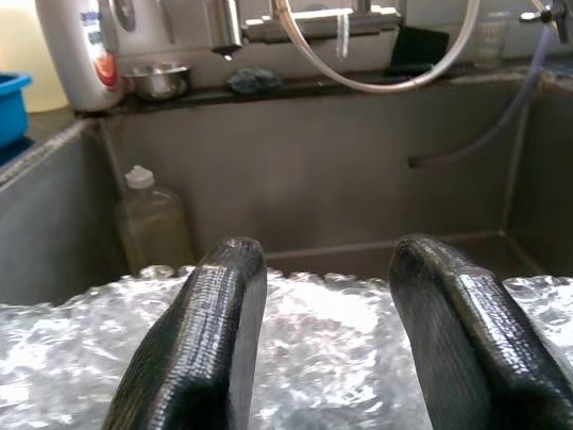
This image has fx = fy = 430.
Query: So is the bubble wrap near column 319, row 415 further from the camera than 200 mm, would you say?
Result: no
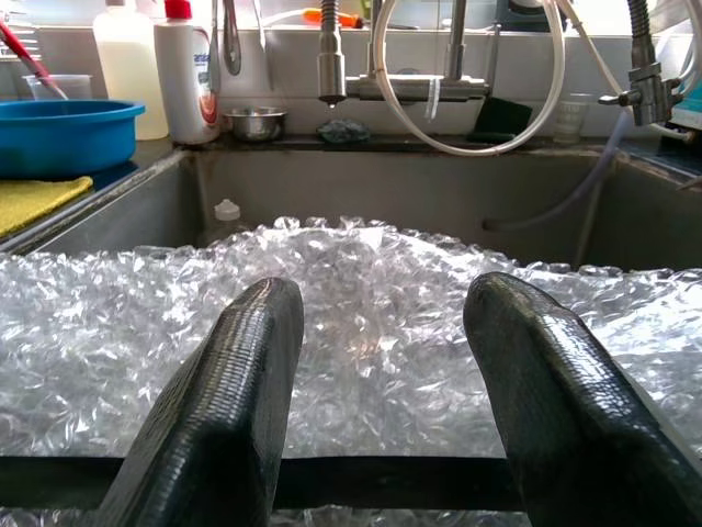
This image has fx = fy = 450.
Query: So is the hose-looped faucet near column 450, row 77 further from the camera than 900 mm, would you say?
Result: no
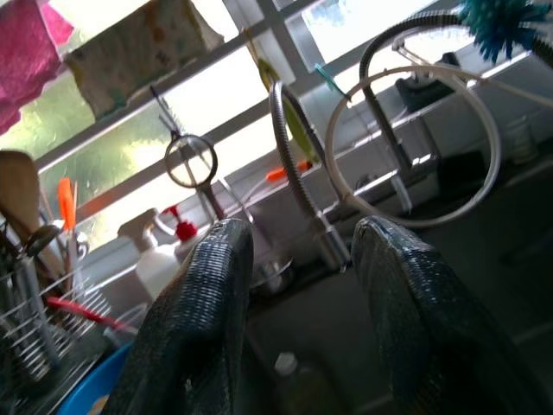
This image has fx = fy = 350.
Query: So is the faucet near column 281, row 130 further from the camera than 650 mm, would you say?
Result: no
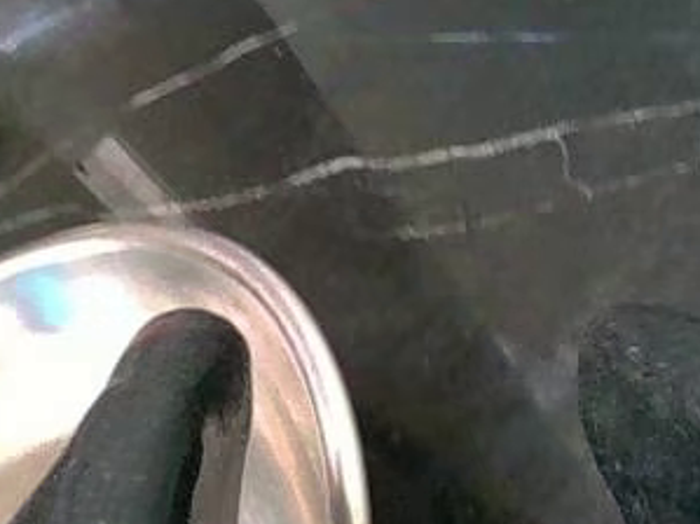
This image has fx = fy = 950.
Query: So is the point at column 165, row 113 further from the camera than 200 mm, would you say?
Result: yes
